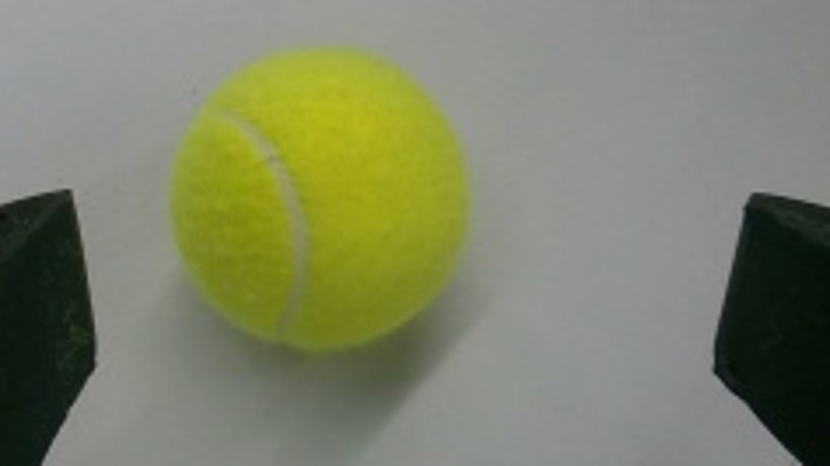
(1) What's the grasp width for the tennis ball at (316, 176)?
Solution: 6.1 cm
